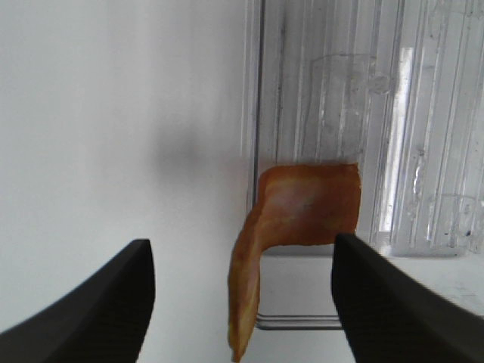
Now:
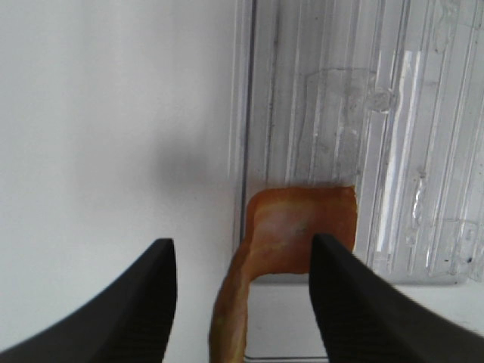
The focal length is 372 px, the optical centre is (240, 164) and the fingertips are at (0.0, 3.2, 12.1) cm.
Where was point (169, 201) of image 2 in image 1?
[186, 180]
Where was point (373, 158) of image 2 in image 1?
[375, 137]
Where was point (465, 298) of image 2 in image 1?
[465, 269]
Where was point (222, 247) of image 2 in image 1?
[236, 218]
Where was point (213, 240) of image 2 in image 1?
[227, 214]
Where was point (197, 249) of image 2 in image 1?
[212, 223]
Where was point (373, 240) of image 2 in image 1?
[376, 214]
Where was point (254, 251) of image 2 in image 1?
[265, 224]
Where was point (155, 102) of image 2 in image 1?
[174, 88]
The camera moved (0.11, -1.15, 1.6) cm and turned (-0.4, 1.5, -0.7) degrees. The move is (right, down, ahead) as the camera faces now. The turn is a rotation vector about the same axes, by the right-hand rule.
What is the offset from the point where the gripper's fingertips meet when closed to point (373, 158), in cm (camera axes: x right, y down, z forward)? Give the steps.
Same point in image 1: (375, 137)
Lens distortion: small
Corrected for the turn = (375, 137) rotated by (0.4, -1.5, 0.7) degrees = (364, 136)
Parallax in y = 136 - 158 = -22 px
Pixels from centre = 136 - 164 = -28 px
Depth = (focal length × move down - pixels from centre × move ahead) / parallax = (372 × (-1.15) - (-28) × 1.6) / (-22) = (-427.8 - (-44.8)) / (-22) = -383 / (-22) = 17.4 cm
Right of the camera = (x - centre x) × depth / focal length = (373 - 240) × 17.4 / 372 = 6.2 cm
Down from the camera = (y - centre y) × depth / focal length = (158 - 164) × 17.4 / 372 = -0.3 cm
From the fingertips = (right, down, depth) - fingertips = (6.2, -0.3, 17.4) - (0.0, 3.2, 12.1) = (6.2, -3.5, 5.3) cm
Between the fingers? no
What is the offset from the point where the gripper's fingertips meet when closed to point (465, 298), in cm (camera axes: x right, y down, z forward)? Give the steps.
Same point in image 1: (465, 269)
Lens distortion: small
Corrected for the turn = (465, 269) rotated by (0.4, -1.5, 0.7) degrees = (450, 267)
Parallax in y = 267 - 298 = -31 px
Pixels from centre = 267 - 164 = 103 px
Depth = (focal length × move down - pixels from centre × move ahead) / parallax = (372 × (-1.15) - 103 × 1.6) / (-31) = (-427.8 - 164.8) / (-31) = -592.6 / (-31) = 19.1 cm
Right of the camera ≈ 11.4 cm
Down from the camera ≈ 6.8 cm
From the fingertips = (right, down, depth) - fingertips = (11.4, 6.8, 19.1) - (0.0, 3.2, 12.1) = (11.4, 3.6, 7.0) cm
Between the fingers? no
